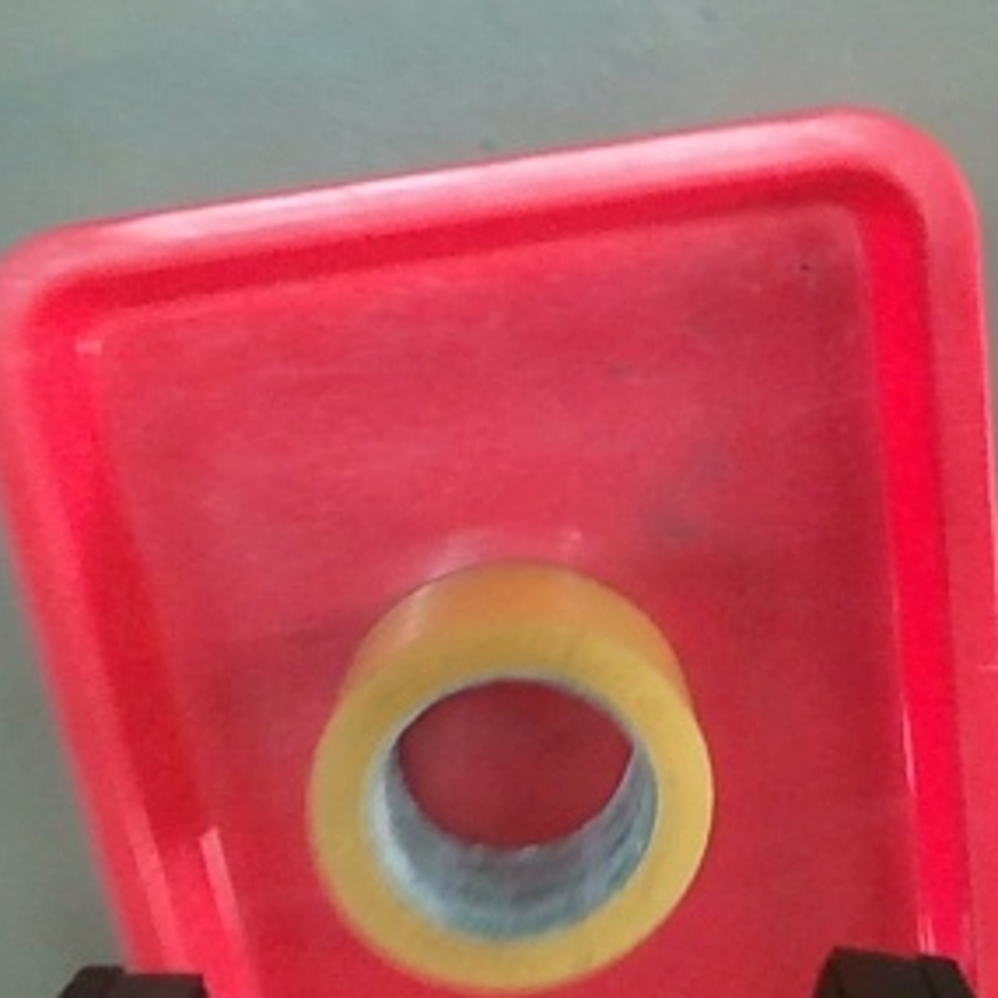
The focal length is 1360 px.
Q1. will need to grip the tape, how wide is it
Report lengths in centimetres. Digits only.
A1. 10.9

